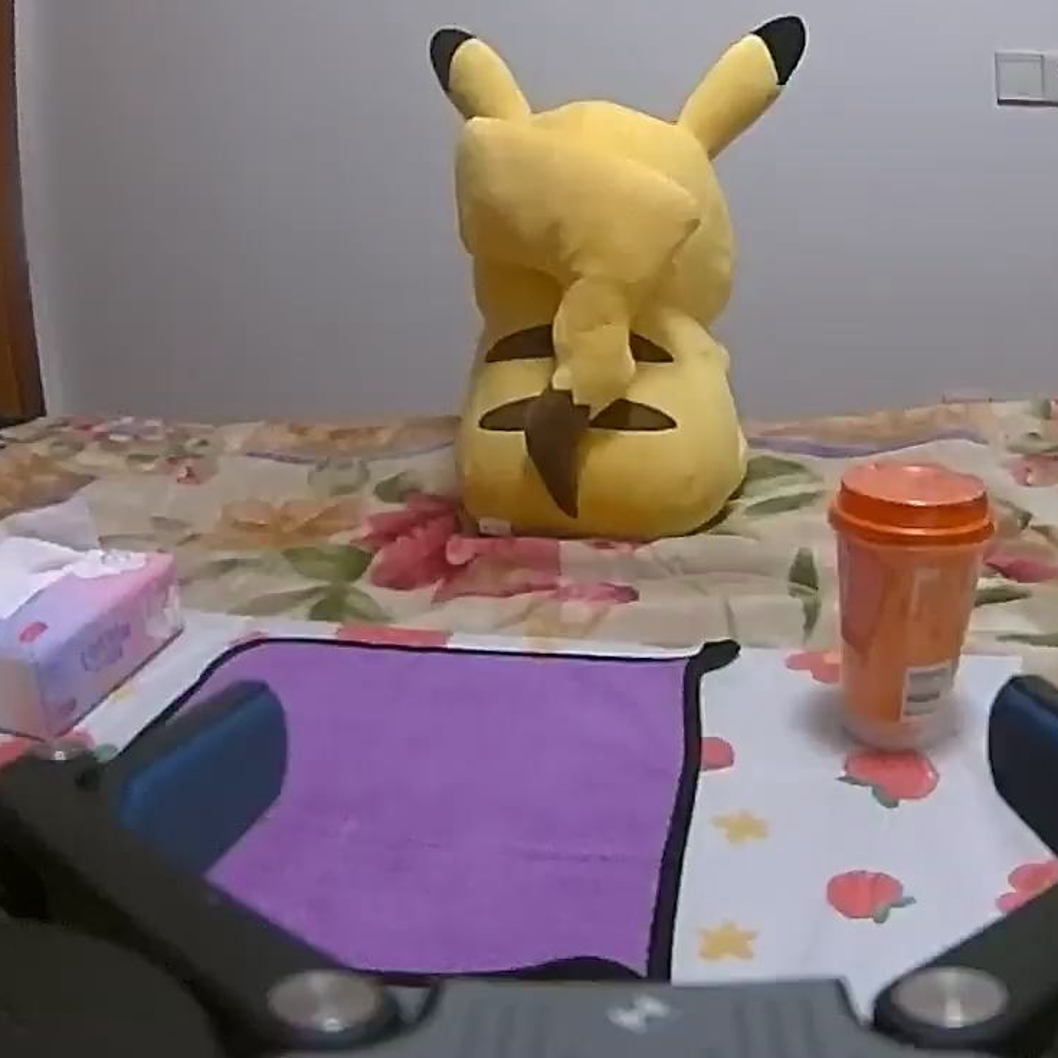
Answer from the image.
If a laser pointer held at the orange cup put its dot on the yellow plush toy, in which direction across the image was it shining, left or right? Left
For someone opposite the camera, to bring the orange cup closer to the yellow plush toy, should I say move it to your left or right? Right
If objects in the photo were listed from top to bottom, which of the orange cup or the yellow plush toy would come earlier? The yellow plush toy
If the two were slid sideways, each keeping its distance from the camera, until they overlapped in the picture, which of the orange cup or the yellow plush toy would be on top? The orange cup
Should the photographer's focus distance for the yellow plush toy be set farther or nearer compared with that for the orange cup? Farther
